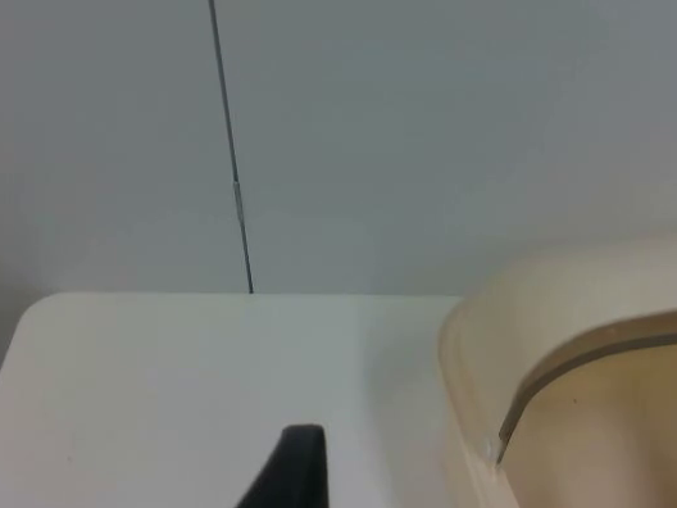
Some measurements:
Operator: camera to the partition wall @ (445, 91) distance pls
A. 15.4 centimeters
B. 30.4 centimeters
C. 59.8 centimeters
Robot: C
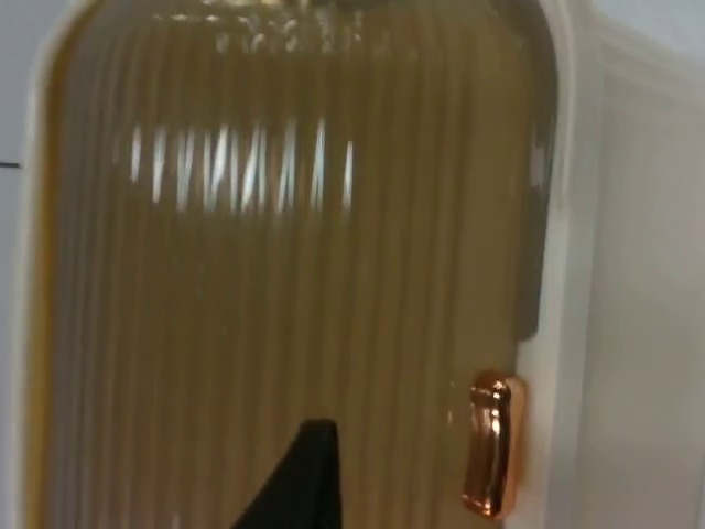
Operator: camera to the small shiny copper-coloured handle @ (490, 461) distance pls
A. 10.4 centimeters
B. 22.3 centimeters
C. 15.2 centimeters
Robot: B
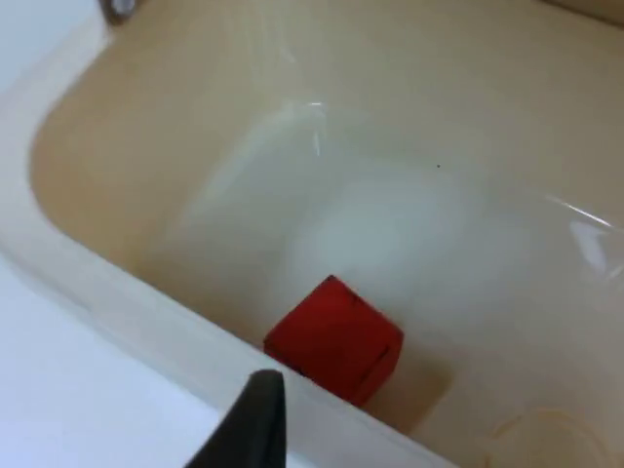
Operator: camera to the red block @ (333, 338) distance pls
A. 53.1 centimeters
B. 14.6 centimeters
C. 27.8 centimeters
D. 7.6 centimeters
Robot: C
